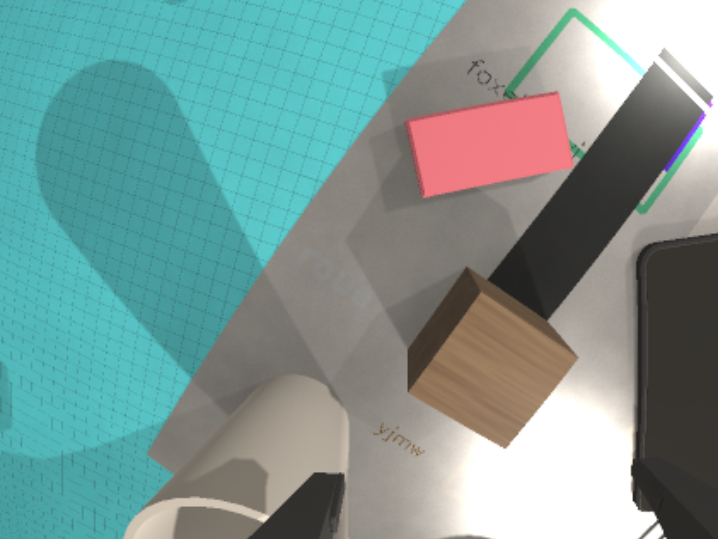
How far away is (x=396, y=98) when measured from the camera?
20.9cm

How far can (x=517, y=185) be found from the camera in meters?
0.212

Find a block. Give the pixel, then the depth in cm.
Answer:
(488, 144), 19.1 cm

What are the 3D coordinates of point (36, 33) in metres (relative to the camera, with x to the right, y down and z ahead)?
(-0.169, -0.120, 0.217)

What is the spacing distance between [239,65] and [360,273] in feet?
0.347

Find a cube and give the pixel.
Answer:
(486, 360)

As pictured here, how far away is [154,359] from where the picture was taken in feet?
0.801

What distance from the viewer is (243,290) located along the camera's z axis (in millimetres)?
232

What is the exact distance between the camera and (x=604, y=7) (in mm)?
192

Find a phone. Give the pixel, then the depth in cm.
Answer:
[700,353], 21.0 cm

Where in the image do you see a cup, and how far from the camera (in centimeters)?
(244, 481), 13.8 centimeters

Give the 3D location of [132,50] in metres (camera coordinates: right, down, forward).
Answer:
(-0.108, -0.101, 0.215)

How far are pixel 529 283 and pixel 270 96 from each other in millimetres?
139

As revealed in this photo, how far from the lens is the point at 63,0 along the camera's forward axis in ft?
0.696

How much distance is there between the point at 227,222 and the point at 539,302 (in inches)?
5.62

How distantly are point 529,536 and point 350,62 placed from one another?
0.254 m

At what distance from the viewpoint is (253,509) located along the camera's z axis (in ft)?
0.414

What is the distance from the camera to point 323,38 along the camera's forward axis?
20.7 cm
